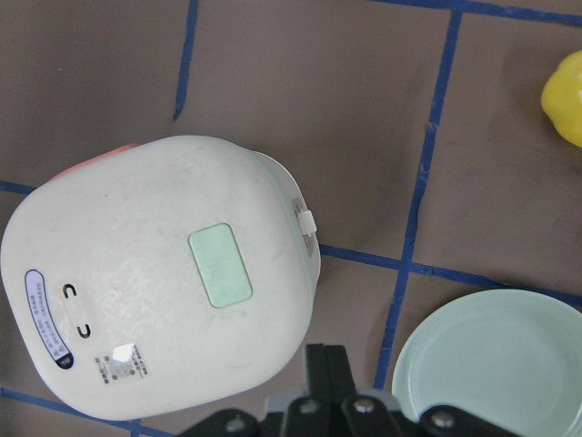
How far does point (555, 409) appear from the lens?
39.5 centimetres

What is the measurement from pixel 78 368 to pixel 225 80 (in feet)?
0.920

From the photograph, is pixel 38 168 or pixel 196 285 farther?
pixel 38 168

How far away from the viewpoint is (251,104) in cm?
40.9

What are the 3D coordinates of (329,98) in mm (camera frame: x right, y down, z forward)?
(31, -111, 398)

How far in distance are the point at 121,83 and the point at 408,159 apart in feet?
0.971

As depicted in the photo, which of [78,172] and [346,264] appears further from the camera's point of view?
[346,264]

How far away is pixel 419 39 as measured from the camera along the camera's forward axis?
0.381m

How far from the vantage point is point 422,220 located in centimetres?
39.9

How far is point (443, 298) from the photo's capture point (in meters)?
0.404

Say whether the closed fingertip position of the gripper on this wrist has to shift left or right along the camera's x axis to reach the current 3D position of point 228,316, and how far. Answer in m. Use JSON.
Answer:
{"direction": "left", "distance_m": 0.049}

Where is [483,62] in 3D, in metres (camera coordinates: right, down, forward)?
(0.167, -0.137, 0.375)

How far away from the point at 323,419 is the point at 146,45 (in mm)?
411

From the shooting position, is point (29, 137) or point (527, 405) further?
point (29, 137)

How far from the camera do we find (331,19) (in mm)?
390

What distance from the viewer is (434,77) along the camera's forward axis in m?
0.383

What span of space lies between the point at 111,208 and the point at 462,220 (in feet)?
0.993

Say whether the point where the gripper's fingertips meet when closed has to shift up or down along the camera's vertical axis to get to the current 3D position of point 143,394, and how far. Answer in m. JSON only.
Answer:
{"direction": "down", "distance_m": 0.049}

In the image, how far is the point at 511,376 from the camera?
15.64 inches

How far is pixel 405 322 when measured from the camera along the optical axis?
0.412m

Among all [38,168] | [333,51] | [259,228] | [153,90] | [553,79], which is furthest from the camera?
[38,168]

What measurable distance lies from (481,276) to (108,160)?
0.334 metres

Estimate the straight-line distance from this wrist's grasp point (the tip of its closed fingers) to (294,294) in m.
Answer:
0.087

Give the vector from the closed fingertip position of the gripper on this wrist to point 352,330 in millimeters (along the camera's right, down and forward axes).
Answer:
(45, 54, 261)

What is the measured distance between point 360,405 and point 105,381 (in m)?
0.200

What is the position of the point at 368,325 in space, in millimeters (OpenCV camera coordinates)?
(72, 109, 418)

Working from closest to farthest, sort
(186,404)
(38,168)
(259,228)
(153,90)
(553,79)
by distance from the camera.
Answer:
(259,228), (186,404), (553,79), (153,90), (38,168)
